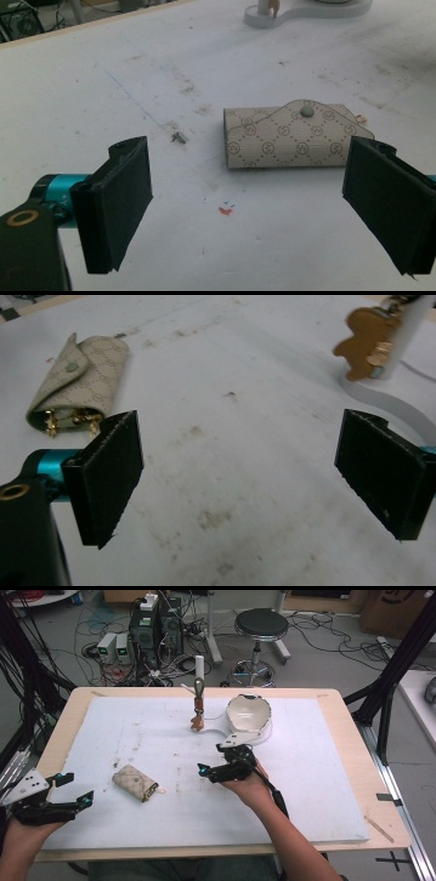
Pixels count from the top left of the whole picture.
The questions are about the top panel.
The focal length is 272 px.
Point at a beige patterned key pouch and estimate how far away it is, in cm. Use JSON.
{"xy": [292, 135], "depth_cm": 19.5}
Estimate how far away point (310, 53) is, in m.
0.342
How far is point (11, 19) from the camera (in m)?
1.281
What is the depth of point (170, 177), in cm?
20.2
